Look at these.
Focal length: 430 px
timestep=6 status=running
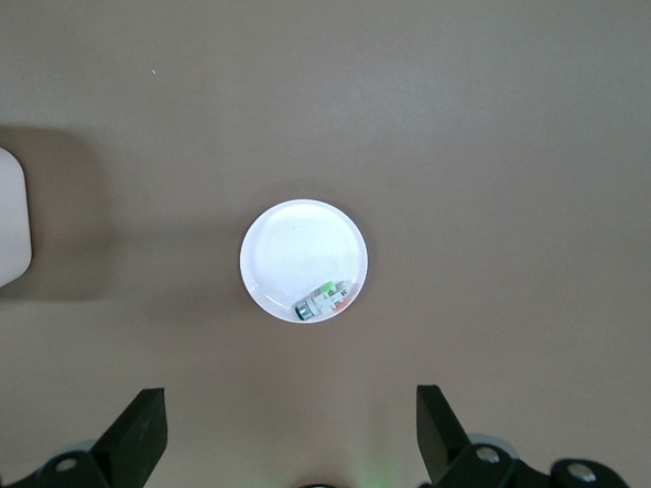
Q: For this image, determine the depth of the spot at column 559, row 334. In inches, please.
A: 26.2
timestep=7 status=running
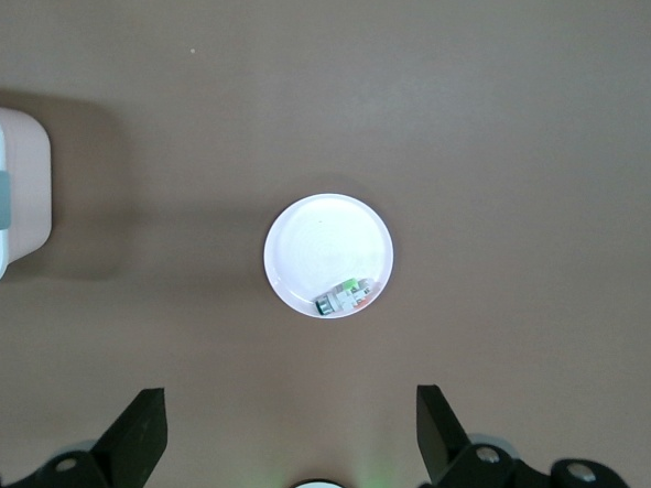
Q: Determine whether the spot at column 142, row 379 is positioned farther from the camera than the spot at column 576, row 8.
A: Yes
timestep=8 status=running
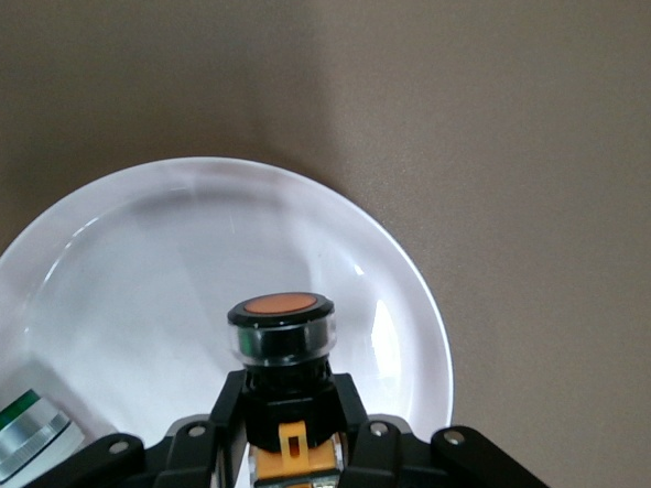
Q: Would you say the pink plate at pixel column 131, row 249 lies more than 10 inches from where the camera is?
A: No
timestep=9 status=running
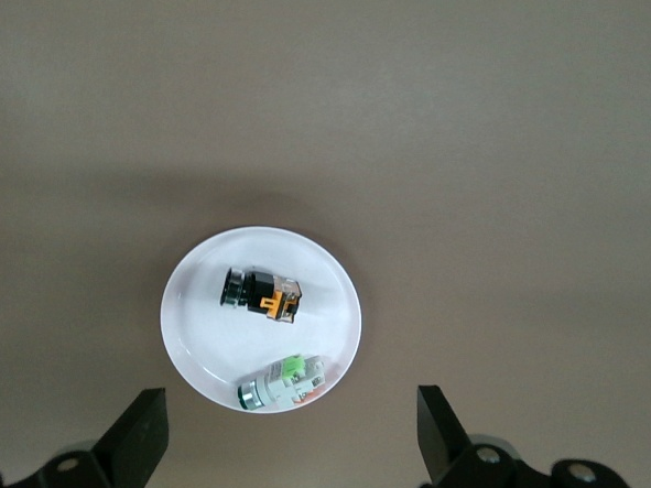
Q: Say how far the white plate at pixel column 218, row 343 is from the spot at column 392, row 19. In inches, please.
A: 13.0
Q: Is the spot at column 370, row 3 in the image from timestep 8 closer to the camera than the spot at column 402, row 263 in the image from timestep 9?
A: Yes
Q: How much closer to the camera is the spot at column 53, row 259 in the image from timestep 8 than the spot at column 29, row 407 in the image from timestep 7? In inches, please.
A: 20.3
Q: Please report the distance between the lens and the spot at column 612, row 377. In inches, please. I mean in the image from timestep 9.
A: 17.0
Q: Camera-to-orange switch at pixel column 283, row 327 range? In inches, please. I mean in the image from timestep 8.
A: 5.2
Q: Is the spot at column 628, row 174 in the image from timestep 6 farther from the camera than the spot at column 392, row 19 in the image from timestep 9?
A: Yes
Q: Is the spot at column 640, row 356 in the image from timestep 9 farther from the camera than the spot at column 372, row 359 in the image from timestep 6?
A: No
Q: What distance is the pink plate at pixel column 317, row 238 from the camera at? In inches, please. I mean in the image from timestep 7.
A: 24.5
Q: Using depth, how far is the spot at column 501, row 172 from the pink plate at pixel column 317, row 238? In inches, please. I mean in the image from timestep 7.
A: 10.9
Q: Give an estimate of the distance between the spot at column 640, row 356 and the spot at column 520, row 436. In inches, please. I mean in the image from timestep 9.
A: 5.7
